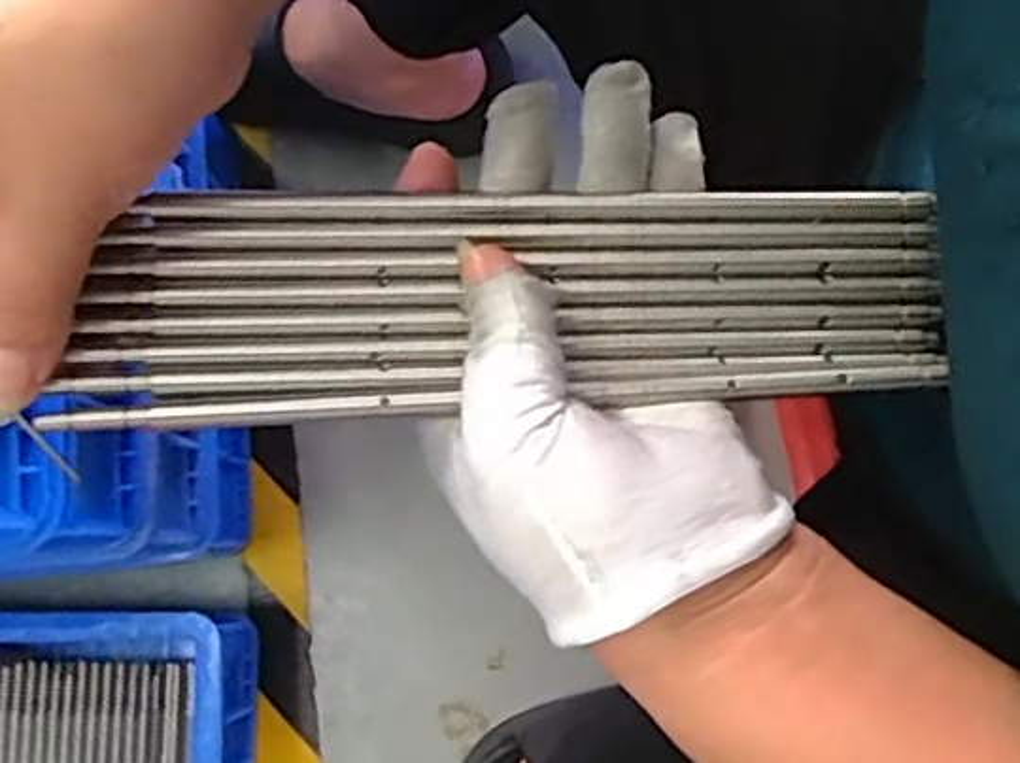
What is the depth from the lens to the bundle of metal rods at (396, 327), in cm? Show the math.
Edge pixels: (74, 316), (940, 287)
True size across the view ≈ 24.1 cm
Apparent size = √((940 − 74)² + (316 − 287)²) = 866 px
Focal length ≈ 1070 px
Distance from the camera = focal length × true size ÷ apparent size = 1070 × 24.1 ÷ 866 = 29.8 cm
